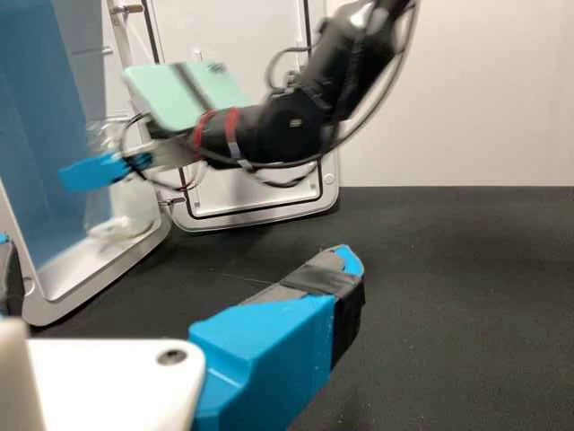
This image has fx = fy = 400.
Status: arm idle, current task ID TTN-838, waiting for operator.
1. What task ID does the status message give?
The task ID is TTN-838.
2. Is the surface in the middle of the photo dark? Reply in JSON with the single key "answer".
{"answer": "yes"}
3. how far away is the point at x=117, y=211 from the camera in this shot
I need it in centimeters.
63.8 centimeters
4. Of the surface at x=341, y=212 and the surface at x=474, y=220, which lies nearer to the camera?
the surface at x=474, y=220
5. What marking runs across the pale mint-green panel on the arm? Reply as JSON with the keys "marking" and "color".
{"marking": "stripe", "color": "dark grey"}
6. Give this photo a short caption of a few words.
Robot arm reaching toward a white cabinet
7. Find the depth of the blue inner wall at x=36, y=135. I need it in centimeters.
58.8 centimeters
